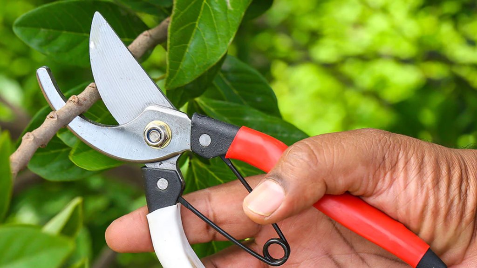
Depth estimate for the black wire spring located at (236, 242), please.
approx. 41.4 cm
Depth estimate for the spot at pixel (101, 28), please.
approx. 39.5 cm
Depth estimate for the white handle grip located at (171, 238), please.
approx. 40.5 cm
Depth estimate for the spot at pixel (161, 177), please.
approx. 40.6 cm
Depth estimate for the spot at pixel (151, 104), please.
approx. 40.3 cm
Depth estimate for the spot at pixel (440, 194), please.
approx. 43.7 cm
